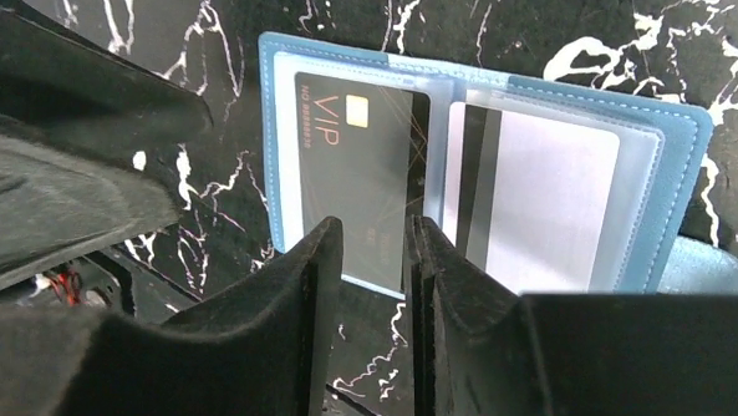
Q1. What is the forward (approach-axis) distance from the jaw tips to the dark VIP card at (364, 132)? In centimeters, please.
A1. 4 centimeters

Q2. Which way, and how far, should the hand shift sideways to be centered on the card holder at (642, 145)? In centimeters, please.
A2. right: 8 centimeters

